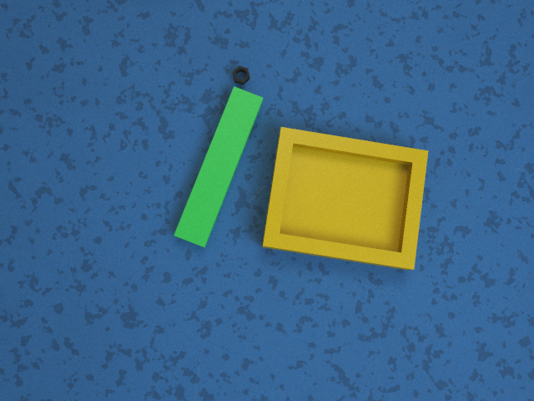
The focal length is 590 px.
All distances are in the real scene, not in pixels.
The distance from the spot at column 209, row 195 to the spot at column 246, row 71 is 3.2 inches.
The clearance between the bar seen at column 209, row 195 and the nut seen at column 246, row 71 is 0.2 inches.
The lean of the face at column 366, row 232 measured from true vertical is 90°.
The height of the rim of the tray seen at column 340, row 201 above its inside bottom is 0.3 inches.
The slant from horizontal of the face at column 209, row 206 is 0°.
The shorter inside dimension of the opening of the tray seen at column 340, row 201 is 2.1 inches.
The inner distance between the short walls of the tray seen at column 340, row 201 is 2.8 inches.
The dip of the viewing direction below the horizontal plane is 82°.
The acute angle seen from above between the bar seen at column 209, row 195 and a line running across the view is 69°.
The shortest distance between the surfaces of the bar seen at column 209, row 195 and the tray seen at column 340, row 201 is 0.7 inches.
